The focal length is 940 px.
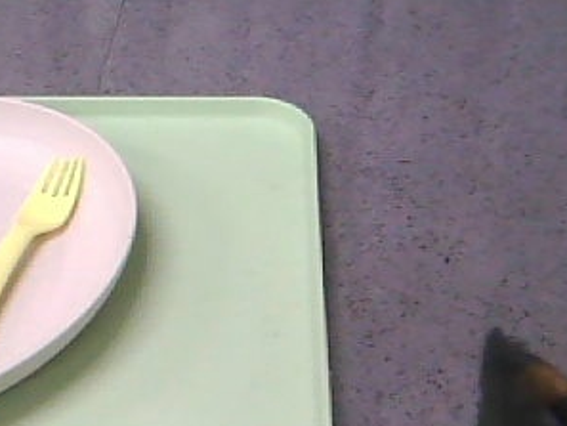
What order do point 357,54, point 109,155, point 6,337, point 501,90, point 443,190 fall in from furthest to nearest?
point 357,54 > point 501,90 > point 443,190 > point 109,155 > point 6,337

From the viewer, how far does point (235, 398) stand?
37.5 cm

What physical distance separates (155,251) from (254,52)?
0.205 m

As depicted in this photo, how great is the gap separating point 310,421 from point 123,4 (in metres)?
0.391

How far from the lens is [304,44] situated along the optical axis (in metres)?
0.609

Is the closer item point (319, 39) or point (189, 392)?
point (189, 392)

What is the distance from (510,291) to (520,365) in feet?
1.070

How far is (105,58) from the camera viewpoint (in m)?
0.597

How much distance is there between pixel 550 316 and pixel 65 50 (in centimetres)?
35.2

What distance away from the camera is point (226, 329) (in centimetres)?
40.5

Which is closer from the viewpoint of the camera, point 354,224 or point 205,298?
point 205,298

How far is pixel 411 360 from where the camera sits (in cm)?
39.6

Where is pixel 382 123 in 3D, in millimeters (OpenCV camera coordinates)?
(55, -51, 535)

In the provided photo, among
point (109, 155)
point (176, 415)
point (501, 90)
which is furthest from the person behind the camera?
point (501, 90)

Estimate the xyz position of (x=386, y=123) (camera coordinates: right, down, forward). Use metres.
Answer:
(0.057, -0.051, 0.535)

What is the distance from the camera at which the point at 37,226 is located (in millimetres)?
446

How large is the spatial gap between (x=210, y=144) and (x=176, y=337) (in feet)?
0.480

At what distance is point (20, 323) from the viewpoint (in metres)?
0.403

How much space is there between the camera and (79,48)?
607 mm

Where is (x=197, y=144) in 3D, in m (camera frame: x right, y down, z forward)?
(-0.047, -0.038, 0.515)

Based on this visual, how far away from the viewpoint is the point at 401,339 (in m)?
0.404

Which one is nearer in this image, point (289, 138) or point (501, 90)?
point (289, 138)

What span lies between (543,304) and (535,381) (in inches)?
12.88
